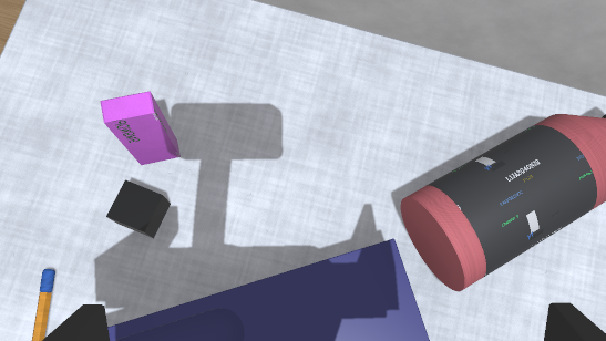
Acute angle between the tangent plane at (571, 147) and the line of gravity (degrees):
77
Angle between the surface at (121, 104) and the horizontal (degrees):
1
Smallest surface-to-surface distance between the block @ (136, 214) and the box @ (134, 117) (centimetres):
1.6
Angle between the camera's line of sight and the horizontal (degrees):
74
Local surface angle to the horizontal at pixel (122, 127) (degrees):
90
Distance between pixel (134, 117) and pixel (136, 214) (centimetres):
6.7
